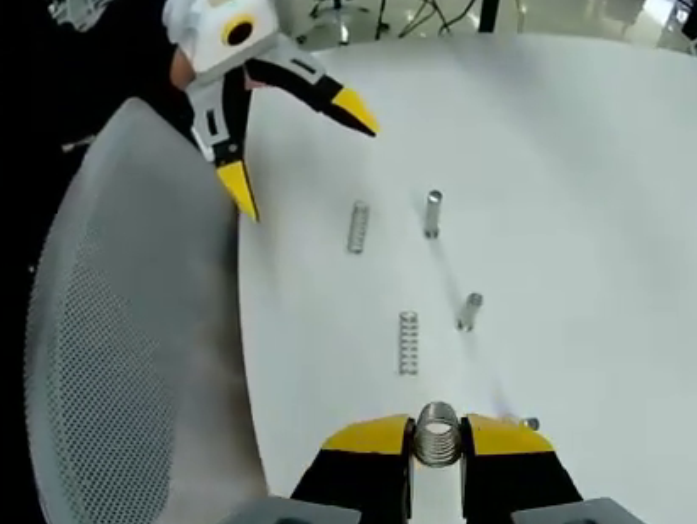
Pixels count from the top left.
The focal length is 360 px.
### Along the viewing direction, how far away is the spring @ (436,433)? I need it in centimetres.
Approximately 10.1cm.

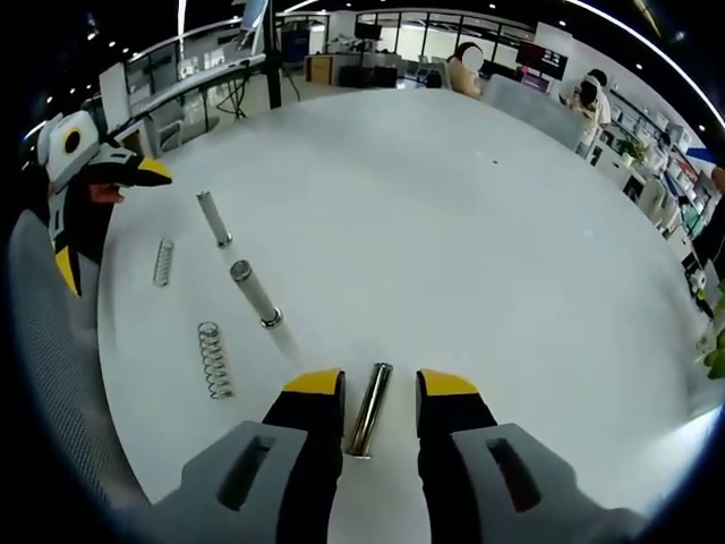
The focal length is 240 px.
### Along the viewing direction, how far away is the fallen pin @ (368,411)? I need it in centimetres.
Approximately 11.5cm.

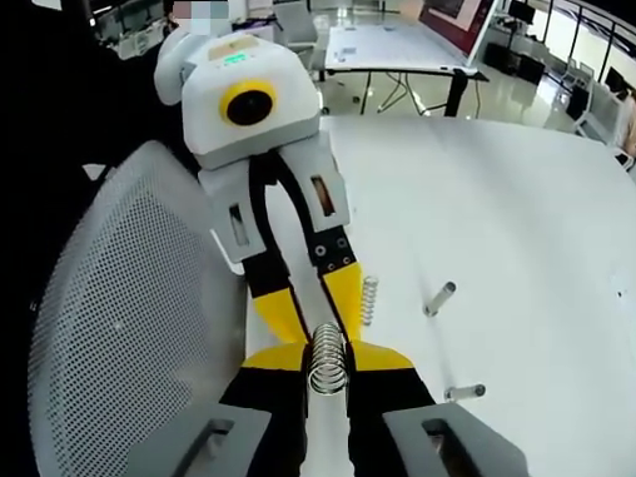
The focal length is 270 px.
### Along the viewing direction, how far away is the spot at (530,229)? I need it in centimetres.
Approximately 31.2cm.

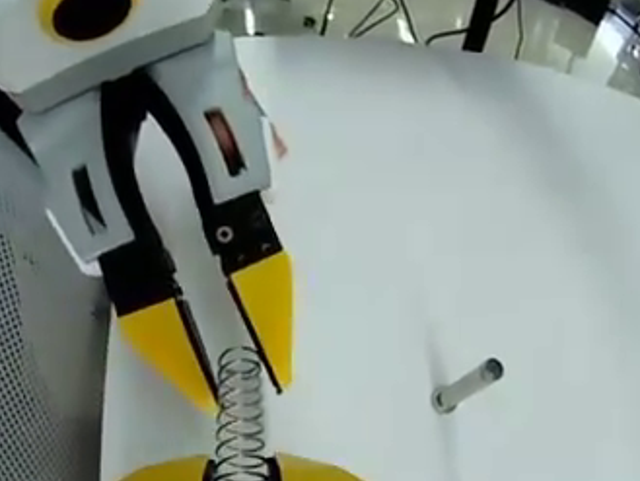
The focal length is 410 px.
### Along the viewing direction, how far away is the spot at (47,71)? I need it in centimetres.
Approximately 9.7cm.

